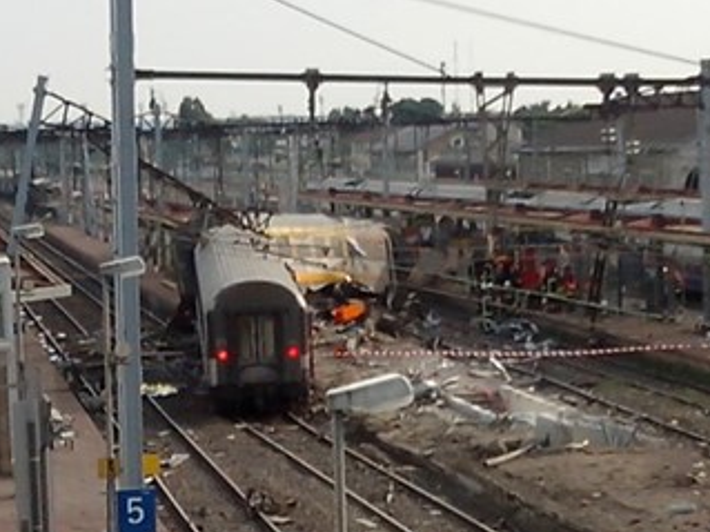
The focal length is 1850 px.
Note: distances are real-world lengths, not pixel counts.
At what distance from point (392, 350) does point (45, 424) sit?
2257cm

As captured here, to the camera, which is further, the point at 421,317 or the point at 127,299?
the point at 421,317

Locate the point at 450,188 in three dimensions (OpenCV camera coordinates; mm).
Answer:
(3433, -2795, 66203)

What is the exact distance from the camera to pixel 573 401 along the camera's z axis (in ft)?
106

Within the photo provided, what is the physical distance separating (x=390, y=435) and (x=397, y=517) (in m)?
6.56

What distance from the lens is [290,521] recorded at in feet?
76.5

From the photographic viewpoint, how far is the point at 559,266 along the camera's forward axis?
156ft

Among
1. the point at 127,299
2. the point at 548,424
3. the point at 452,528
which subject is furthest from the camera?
the point at 548,424

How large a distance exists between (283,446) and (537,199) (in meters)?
28.7

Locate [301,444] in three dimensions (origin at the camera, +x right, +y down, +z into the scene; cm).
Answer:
(-86, 287, 2976)

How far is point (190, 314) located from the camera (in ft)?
129

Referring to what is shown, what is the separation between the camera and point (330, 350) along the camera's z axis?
131 ft

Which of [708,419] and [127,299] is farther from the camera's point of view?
[708,419]

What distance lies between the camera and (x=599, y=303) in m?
43.7

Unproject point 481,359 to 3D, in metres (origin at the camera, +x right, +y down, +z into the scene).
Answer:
(2.56, 1.89, 37.24)

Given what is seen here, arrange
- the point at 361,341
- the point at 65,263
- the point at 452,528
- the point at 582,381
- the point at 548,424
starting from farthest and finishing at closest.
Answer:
the point at 65,263 > the point at 361,341 > the point at 582,381 > the point at 548,424 > the point at 452,528

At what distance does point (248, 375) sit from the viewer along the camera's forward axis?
32.3 metres

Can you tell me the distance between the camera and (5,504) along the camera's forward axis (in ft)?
79.1

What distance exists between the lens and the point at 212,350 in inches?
1281

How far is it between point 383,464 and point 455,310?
73.8 ft

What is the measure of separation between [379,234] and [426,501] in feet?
82.2

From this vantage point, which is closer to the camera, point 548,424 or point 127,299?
point 127,299

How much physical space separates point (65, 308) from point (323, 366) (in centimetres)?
2028
